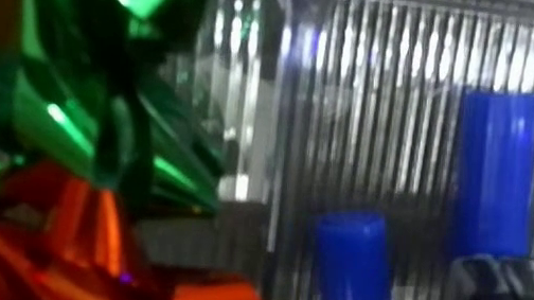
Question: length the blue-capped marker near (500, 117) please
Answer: 32 millimeters

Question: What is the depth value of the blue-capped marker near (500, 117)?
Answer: 153 millimeters

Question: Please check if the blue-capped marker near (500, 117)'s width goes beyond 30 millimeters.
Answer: no

